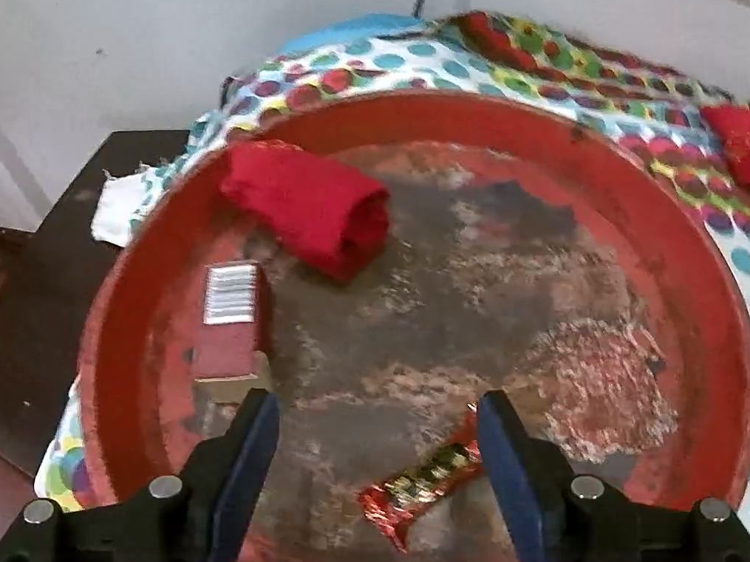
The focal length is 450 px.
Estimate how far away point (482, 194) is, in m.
0.275
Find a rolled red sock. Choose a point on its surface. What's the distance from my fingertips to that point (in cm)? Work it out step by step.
Where the fingertips would meet: at (374, 393), depth ≈ 13.1 cm
Rolled red sock: at (309, 210), depth ≈ 21.3 cm
Ahead = object depth - fingertip depth = 21.3 - 13.1 = 8.2 cm
Right of the fingertips ≈ -3.1 cm
Down from the fingertips ≈ -6.5 cm
Distance = sqrt(ahead^2 + right^2 + down^2) = sqrt(8.2^2 + (-3.1)^2 + (-6.5)^2) = 10.9 cm
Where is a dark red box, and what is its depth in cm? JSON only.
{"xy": [232, 325], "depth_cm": 19.5}
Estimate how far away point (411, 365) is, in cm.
21.1
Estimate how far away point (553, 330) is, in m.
0.217
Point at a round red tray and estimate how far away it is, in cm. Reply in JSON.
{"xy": [731, 314], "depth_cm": 17.4}
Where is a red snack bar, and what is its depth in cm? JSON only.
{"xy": [424, 476], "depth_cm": 16.2}
